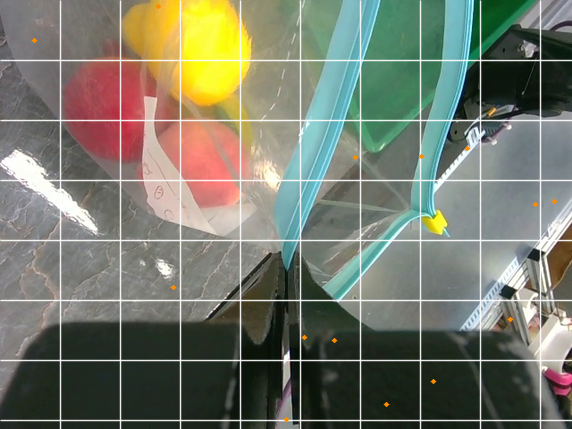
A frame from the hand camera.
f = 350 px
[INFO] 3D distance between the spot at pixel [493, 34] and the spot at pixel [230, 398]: 51.7 cm.
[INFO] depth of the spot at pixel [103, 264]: 32.2 cm.
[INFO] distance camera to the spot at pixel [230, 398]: 3.2 cm.
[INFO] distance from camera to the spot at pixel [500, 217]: 67.1 cm.
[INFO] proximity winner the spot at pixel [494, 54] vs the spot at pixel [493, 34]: The spot at pixel [493, 34].
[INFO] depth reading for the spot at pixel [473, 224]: 62.7 cm.
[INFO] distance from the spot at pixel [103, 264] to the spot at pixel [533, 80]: 53.4 cm.
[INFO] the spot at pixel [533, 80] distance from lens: 43.4 cm.
